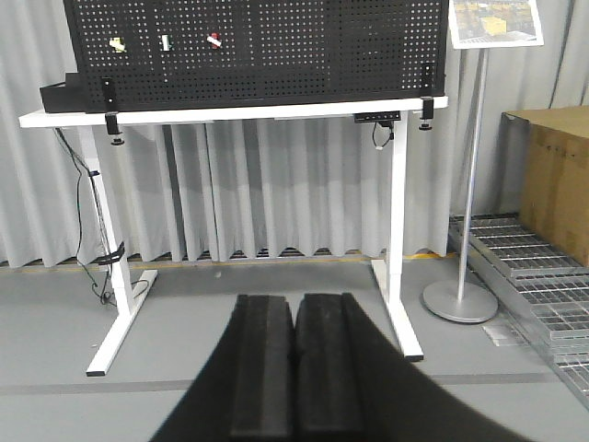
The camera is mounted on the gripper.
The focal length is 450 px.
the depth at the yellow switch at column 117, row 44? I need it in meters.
The yellow switch at column 117, row 44 sits about 1.205 m away.
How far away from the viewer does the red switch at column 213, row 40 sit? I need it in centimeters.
Roughly 120.9 cm.
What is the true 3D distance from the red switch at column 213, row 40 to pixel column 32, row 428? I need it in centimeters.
120.6 cm
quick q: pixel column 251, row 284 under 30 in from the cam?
no
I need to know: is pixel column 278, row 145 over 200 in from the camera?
no
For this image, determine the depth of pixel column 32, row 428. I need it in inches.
Pixel column 32, row 428 sits about 51.4 in away.
